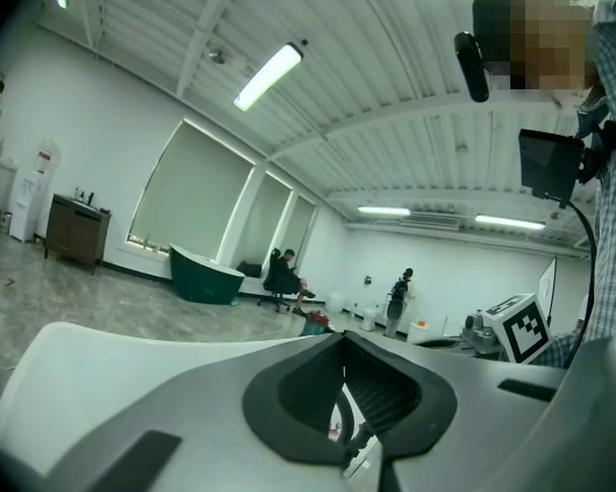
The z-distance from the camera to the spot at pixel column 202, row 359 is 71.5 centimeters.
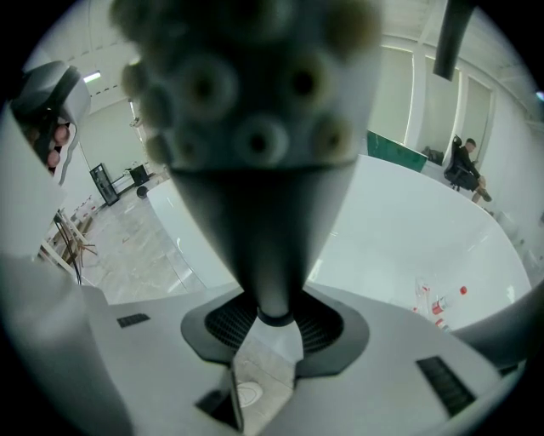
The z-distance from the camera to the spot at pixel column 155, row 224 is 119.1 centimeters.
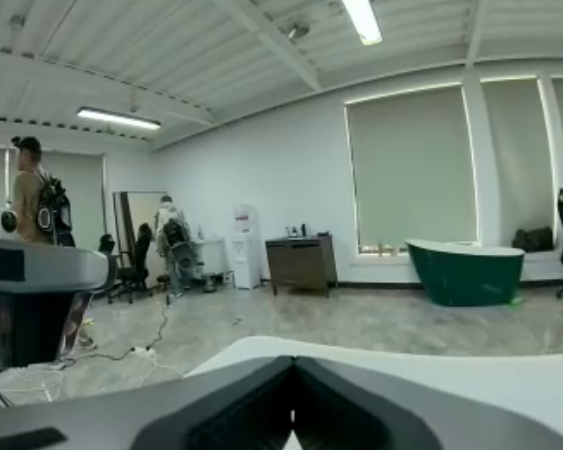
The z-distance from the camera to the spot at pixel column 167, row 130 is 483.7 centimeters.
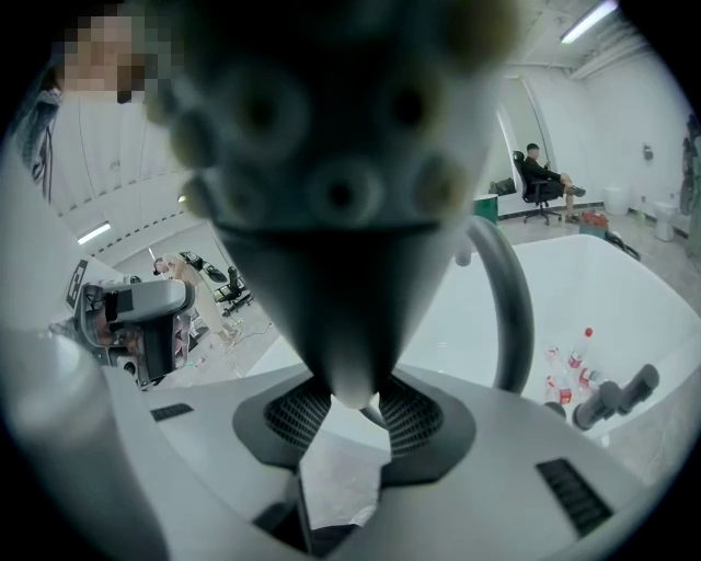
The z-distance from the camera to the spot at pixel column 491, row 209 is 198.6 centimeters.
